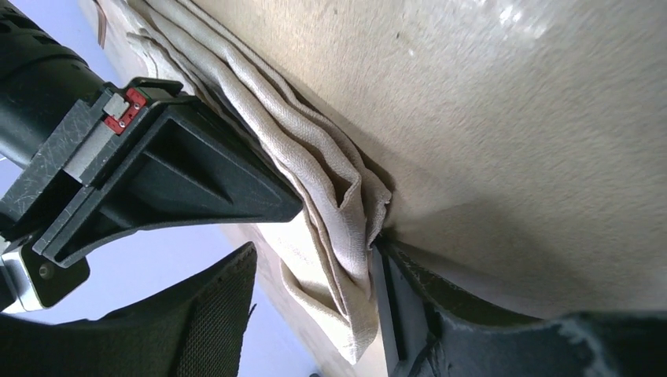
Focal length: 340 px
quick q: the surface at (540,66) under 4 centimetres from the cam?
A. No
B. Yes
A
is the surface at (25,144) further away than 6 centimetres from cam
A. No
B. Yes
B
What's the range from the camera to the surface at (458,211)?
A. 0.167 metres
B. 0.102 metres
B
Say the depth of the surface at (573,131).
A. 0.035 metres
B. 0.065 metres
B
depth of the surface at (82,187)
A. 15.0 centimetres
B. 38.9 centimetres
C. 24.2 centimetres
A
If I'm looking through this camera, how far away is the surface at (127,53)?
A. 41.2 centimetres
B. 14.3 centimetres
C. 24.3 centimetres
A
